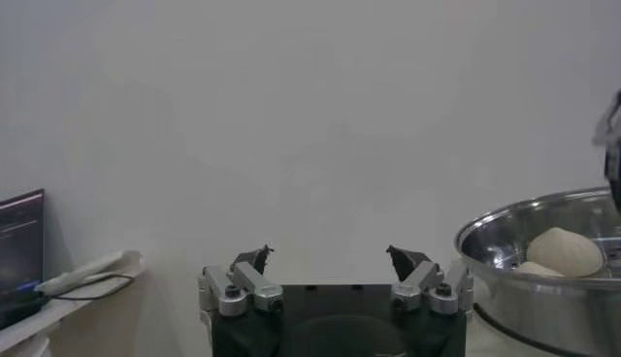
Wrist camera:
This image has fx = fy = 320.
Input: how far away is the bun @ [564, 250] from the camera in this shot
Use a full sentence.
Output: The bun @ [564, 250] sits 38.1 cm from the camera.
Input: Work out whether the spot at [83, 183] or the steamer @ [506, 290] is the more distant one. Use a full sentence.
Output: Between the spot at [83, 183] and the steamer @ [506, 290], the more distant from the lens is the spot at [83, 183].
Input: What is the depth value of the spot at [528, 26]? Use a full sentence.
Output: From the lens, the spot at [528, 26] is about 62.3 cm away.
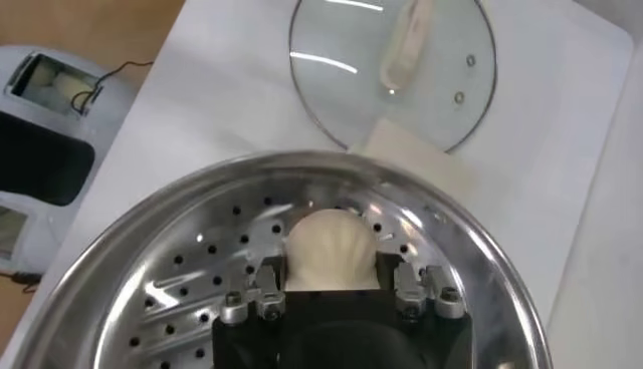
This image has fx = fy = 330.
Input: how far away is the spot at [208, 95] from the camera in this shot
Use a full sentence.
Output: The spot at [208, 95] sits 39.9 cm from the camera.
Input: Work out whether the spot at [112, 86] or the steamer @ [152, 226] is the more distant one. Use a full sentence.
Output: Between the spot at [112, 86] and the steamer @ [152, 226], the more distant from the lens is the spot at [112, 86].
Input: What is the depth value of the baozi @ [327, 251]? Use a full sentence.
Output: From the lens, the baozi @ [327, 251] is about 22.6 cm away.
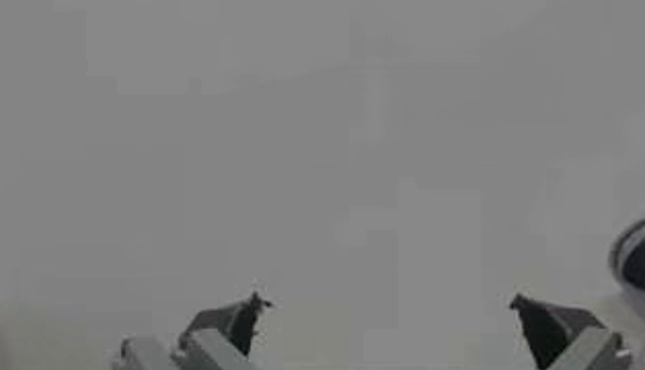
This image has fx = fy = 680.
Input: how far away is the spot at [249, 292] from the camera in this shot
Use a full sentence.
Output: The spot at [249, 292] sits 71.1 cm from the camera.
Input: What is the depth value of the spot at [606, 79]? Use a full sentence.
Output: From the lens, the spot at [606, 79] is about 64.6 cm away.
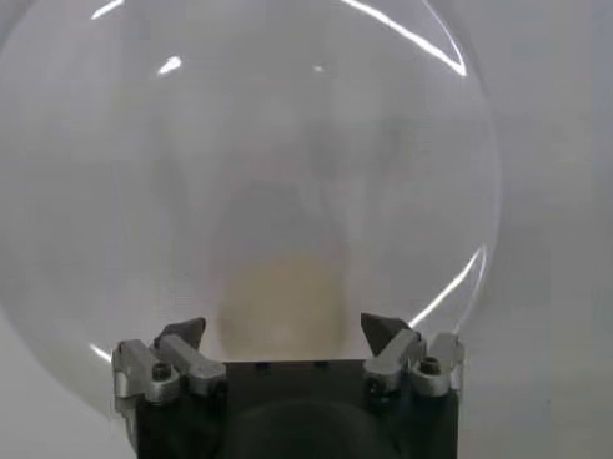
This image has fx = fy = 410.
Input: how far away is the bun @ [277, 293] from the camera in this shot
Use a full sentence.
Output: The bun @ [277, 293] sits 26.8 cm from the camera.
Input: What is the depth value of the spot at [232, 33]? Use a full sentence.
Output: From the lens, the spot at [232, 33] is about 26.6 cm away.
